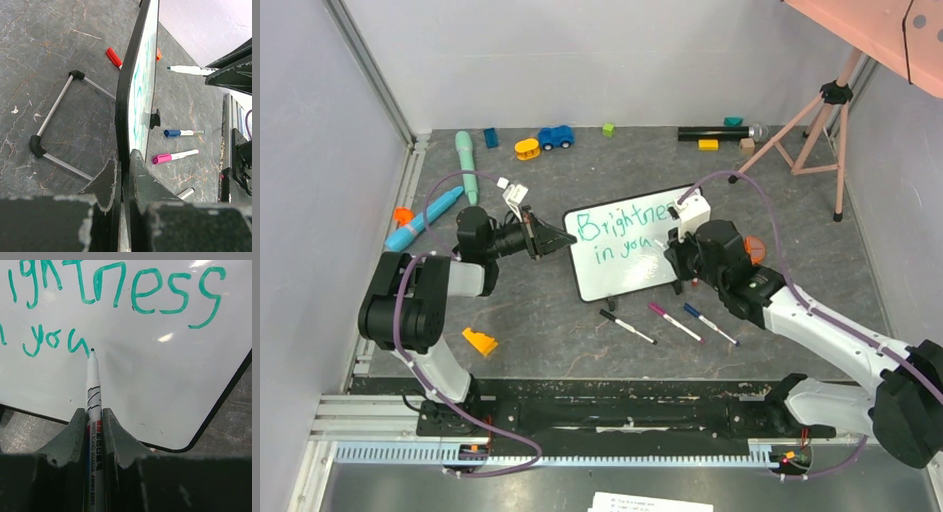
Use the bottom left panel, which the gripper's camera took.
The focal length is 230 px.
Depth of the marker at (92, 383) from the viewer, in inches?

5.9 inches.

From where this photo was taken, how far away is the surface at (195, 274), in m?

0.160 metres.

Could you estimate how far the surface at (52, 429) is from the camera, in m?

0.278 metres.

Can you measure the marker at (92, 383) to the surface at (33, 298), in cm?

9.3 centimetres.

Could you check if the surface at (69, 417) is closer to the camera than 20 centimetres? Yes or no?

No.

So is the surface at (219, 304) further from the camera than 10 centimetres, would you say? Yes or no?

Yes.

